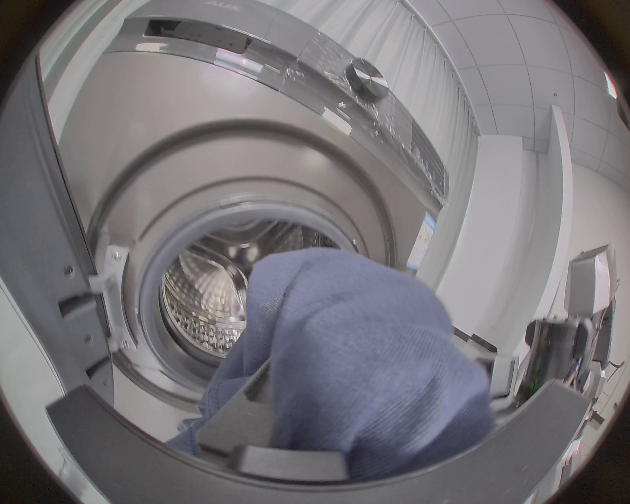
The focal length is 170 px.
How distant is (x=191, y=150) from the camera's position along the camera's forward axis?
0.388 ft

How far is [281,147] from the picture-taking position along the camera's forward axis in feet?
0.511

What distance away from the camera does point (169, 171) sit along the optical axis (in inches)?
4.55

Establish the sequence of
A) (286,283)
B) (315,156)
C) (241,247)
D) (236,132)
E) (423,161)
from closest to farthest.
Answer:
(286,283) → (236,132) → (315,156) → (423,161) → (241,247)

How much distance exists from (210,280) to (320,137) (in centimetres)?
45.2

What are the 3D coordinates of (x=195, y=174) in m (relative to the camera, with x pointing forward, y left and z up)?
(0.129, 0.110, 0.071)

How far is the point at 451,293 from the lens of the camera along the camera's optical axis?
185.9 centimetres

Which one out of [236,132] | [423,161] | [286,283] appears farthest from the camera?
[423,161]

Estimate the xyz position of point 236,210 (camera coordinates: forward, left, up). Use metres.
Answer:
(0.151, 0.074, 0.039)

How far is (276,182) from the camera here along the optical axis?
0.167 meters

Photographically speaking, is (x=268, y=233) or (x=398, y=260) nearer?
(x=398, y=260)

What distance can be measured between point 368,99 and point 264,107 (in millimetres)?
123

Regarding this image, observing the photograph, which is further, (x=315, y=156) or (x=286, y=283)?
(x=315, y=156)

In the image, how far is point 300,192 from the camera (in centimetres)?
18.3

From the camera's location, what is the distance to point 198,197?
5.36 inches

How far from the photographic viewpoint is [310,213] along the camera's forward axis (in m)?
0.189

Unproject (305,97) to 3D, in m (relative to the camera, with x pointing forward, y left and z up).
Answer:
(0.136, 0.009, 0.156)

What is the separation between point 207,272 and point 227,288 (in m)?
0.076

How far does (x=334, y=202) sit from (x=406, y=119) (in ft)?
0.621

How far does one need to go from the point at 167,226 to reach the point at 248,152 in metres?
0.104

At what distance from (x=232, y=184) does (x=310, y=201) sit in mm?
86

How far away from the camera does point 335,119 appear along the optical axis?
0.158 metres

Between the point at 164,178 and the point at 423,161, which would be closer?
the point at 164,178
